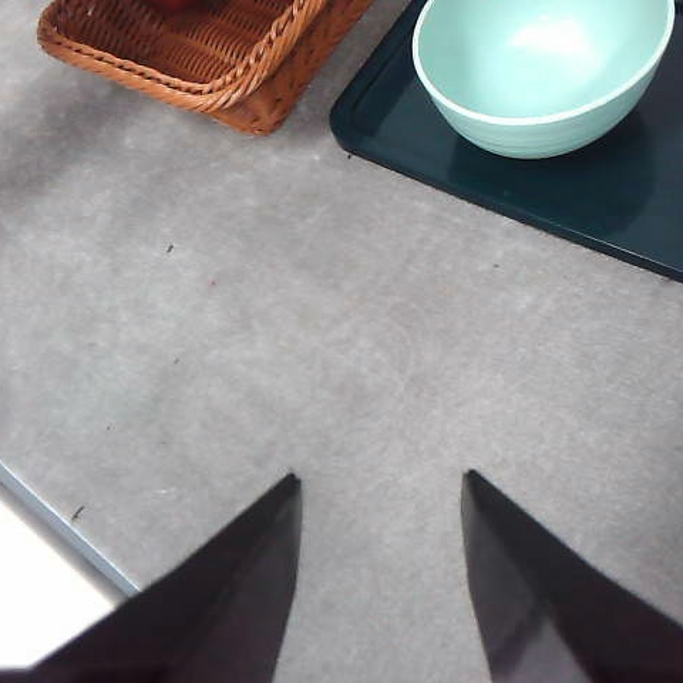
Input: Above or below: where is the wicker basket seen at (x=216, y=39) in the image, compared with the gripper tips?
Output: above
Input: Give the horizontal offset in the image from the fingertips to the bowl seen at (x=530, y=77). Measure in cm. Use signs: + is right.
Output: 8.4
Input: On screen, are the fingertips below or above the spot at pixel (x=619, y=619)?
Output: above
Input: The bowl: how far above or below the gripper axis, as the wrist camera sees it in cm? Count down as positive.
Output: -7.8
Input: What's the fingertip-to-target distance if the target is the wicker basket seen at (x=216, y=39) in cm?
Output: 41.4
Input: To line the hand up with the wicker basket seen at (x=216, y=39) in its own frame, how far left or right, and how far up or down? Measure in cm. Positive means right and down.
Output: -11.1, -10.4
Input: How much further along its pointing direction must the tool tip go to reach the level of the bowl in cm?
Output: 28.3
